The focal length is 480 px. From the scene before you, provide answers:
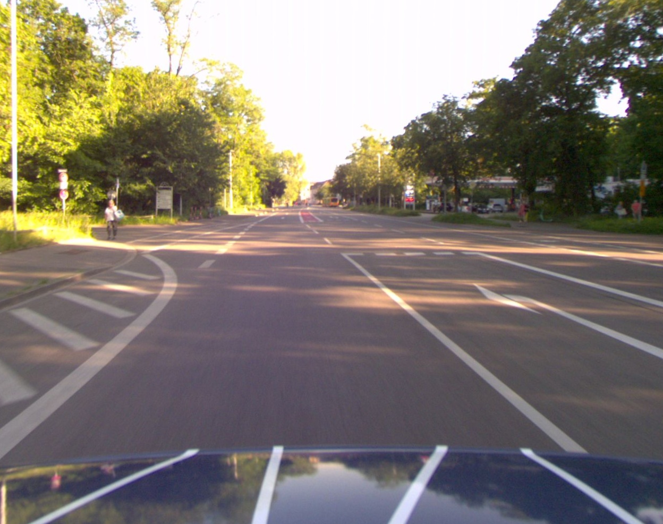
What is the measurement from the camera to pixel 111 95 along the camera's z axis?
4065 centimetres

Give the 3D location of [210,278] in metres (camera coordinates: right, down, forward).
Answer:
(-2.78, 0.34, 10.72)

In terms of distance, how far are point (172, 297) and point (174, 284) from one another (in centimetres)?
162

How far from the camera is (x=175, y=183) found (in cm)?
3308

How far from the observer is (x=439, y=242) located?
19463 millimetres

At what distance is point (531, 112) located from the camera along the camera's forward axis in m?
35.7

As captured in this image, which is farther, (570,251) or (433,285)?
(570,251)

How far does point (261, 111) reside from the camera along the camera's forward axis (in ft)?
231

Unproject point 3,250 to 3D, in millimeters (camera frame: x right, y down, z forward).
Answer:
(-9438, -308, 12949)

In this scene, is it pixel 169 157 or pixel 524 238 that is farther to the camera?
pixel 169 157

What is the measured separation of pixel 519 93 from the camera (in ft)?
125

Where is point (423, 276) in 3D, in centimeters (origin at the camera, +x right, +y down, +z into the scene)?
(193, 27, 1097)

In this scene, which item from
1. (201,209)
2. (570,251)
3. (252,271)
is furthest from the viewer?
(201,209)

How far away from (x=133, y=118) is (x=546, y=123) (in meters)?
30.5

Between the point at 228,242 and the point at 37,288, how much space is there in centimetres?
1035

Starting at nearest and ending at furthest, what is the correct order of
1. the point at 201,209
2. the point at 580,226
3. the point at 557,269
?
the point at 557,269, the point at 580,226, the point at 201,209

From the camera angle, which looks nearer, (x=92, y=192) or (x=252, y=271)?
(x=252, y=271)

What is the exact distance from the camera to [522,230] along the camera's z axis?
29.3 meters

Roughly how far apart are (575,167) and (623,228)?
379 inches

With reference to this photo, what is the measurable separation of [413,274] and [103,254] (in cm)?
968

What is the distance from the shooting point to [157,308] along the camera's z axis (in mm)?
7706

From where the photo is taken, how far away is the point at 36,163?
33.2m

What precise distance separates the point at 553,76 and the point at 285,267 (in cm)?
2443
